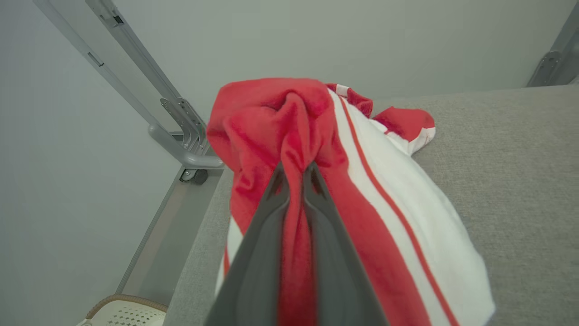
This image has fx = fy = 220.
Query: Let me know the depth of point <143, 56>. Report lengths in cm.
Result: ~51.3 cm
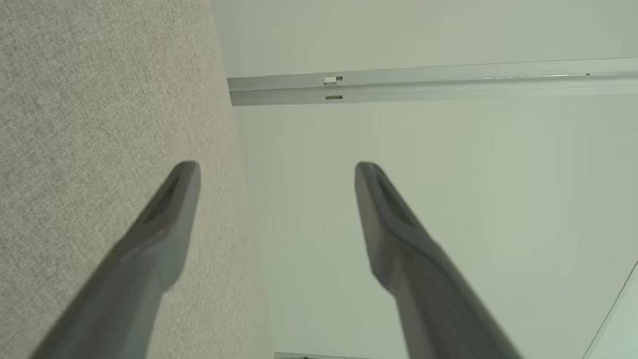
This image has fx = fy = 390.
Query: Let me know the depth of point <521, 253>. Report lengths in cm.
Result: ~85.5 cm
